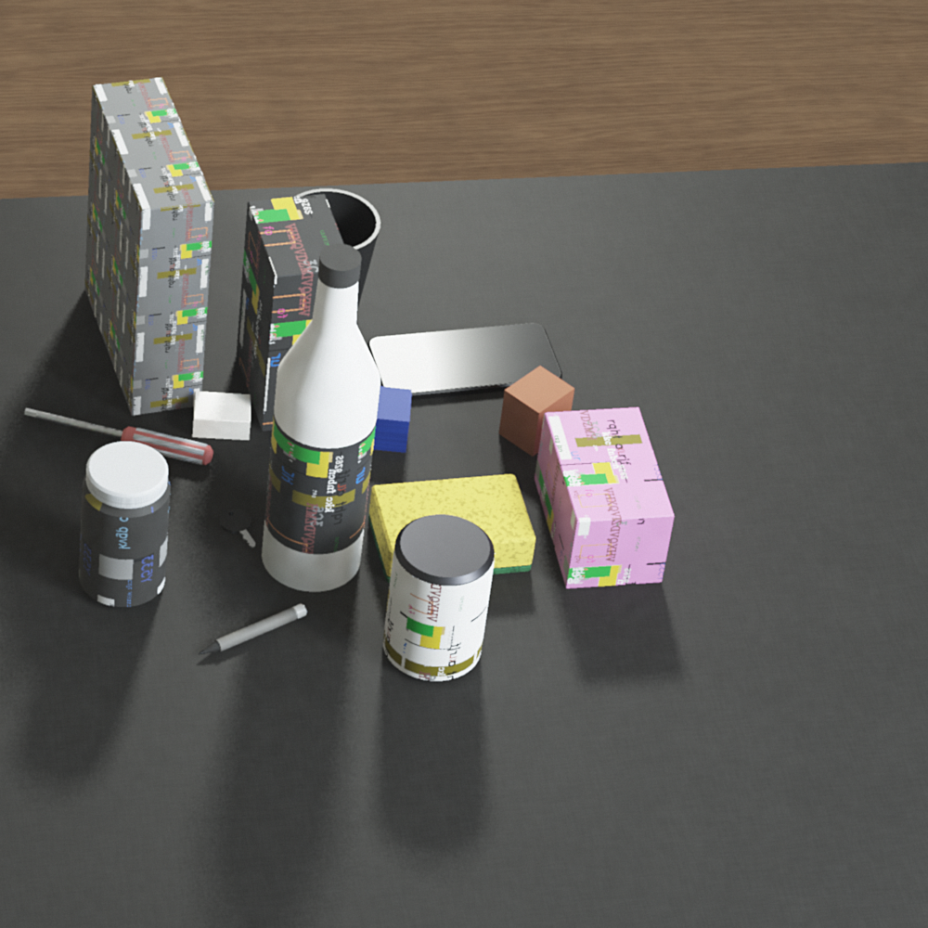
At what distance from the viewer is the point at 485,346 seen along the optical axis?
3.00 m

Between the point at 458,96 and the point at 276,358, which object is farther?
the point at 458,96

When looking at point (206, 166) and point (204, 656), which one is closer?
point (204, 656)

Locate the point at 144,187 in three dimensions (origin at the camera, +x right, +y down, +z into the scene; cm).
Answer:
(-24.3, -21.0, 278.7)

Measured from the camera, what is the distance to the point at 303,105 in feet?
15.15

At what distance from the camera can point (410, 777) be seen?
2.66 meters

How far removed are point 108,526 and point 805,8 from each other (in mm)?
2388

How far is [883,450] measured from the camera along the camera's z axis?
296.9 cm

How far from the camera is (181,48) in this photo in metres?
4.68

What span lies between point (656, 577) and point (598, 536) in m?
0.07

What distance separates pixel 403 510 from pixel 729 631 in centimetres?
26.7

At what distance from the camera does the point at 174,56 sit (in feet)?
15.30

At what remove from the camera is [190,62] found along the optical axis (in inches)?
183.40

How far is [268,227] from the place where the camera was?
2.84 meters

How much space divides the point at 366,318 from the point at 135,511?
0.41 metres

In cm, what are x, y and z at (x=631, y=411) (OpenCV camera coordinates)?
(13.1, -4.1, 286.5)
